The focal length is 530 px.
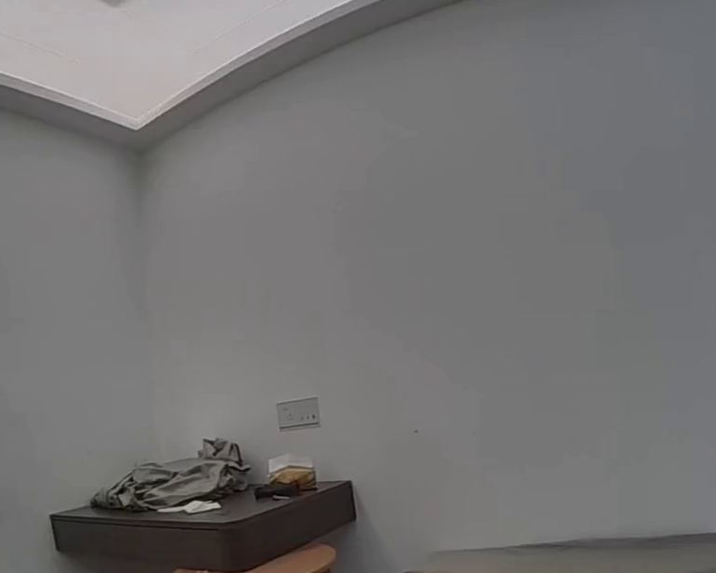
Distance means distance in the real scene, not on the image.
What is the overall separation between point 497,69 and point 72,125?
5.717 feet

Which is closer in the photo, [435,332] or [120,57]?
[435,332]

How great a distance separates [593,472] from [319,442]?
919mm

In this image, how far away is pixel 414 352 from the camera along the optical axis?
1.646m

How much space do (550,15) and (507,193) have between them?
2.226ft

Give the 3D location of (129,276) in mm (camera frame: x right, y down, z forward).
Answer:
(-1011, -83, 2252)

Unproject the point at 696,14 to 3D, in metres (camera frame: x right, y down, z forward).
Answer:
(1.041, -0.961, 1.377)

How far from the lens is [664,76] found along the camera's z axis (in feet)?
4.607

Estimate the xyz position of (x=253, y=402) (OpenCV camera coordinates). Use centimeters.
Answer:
(-39.3, 42.1, 191.7)

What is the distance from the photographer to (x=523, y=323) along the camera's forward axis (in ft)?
4.905

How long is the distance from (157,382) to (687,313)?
2.022m

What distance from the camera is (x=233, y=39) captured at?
2.143 metres

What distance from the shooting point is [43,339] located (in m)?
1.810

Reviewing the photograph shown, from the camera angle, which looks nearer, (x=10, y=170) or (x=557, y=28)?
(x=557, y=28)

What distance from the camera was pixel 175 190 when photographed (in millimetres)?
2295

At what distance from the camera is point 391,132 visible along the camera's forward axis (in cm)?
180.5

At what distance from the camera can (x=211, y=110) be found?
2.261 meters

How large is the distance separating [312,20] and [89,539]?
1.990 meters

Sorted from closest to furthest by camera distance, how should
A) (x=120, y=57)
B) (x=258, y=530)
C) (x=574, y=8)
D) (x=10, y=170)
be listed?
(x=258, y=530) → (x=574, y=8) → (x=10, y=170) → (x=120, y=57)

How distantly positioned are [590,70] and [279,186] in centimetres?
115.6

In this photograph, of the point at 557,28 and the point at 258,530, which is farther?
the point at 557,28

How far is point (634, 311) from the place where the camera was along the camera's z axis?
1.349 m

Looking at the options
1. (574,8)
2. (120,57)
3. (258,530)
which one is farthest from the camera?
(120,57)
